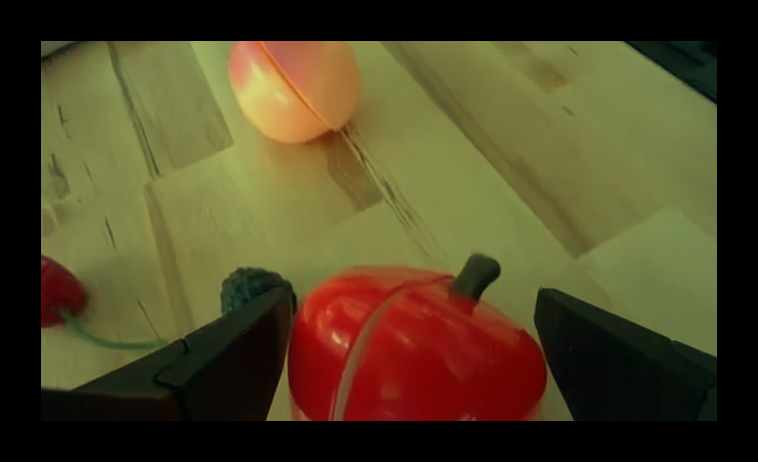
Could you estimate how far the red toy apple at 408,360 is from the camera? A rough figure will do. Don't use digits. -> Seventy-six millimetres
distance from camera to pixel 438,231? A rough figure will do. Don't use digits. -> One hundred forty-five millimetres
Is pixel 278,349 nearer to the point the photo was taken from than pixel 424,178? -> Yes
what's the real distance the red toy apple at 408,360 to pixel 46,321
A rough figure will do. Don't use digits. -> One hundred thirty-seven millimetres
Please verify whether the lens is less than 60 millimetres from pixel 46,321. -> No
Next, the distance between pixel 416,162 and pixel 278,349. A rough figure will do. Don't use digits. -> Ninety-six millimetres
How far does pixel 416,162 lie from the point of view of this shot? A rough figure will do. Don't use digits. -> One hundred sixty-three millimetres
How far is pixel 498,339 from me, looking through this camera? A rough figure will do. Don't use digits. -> Eighty millimetres
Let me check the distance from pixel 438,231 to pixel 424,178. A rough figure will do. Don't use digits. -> Twenty-five millimetres
